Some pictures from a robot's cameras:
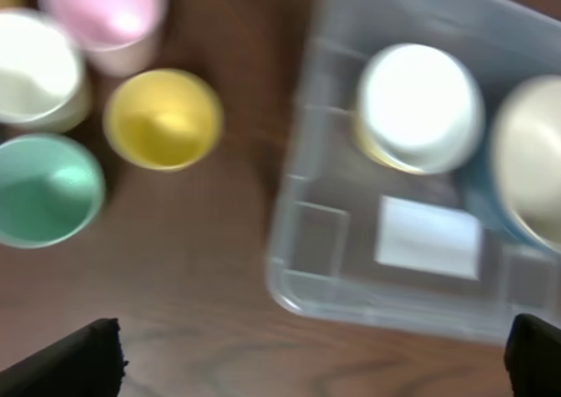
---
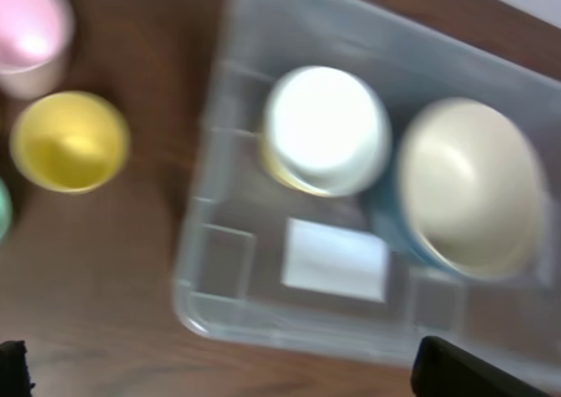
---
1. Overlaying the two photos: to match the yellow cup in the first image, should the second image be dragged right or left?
right
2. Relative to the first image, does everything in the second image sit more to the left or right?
left
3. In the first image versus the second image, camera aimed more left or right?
left
